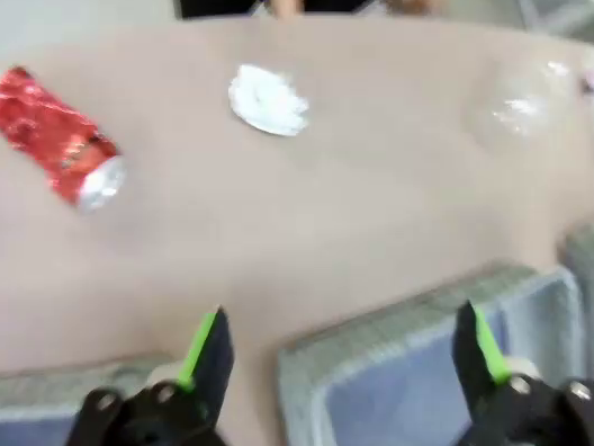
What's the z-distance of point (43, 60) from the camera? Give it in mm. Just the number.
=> 285
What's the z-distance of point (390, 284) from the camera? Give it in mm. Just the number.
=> 360
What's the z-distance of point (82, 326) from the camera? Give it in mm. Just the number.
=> 285
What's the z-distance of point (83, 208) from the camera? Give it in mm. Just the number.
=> 279
